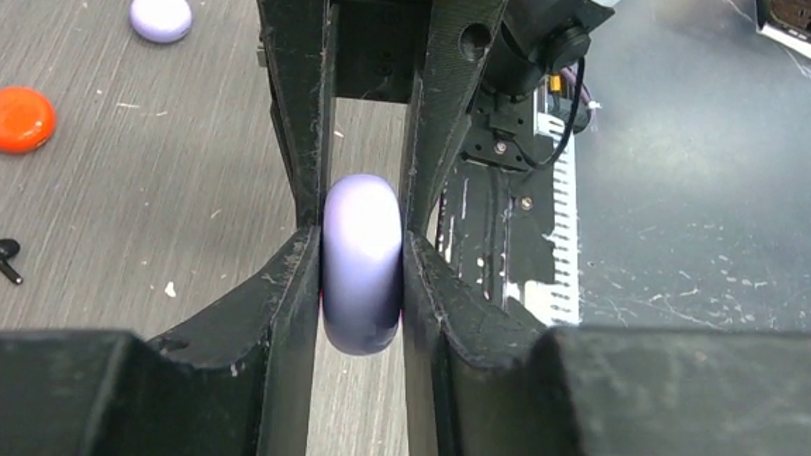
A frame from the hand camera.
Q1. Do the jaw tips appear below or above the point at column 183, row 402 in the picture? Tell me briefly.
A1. The jaw tips appear above the point at column 183, row 402 in the picture.

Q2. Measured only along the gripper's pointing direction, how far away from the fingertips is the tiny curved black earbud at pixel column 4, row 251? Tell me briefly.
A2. Close to 10.8 cm.

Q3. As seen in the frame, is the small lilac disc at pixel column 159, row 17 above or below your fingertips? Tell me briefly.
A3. In the frame, the small lilac disc at pixel column 159, row 17 is above the fingertips.

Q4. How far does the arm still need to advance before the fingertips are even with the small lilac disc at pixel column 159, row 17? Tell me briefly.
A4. 30.5 cm in the pointing direction.

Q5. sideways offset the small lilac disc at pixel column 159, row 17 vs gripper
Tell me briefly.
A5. Just about 16.7 cm left.

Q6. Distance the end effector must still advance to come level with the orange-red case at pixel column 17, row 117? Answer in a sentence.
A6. It's 19.6 cm.

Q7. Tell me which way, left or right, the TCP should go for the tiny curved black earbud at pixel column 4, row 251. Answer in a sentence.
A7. That's left.

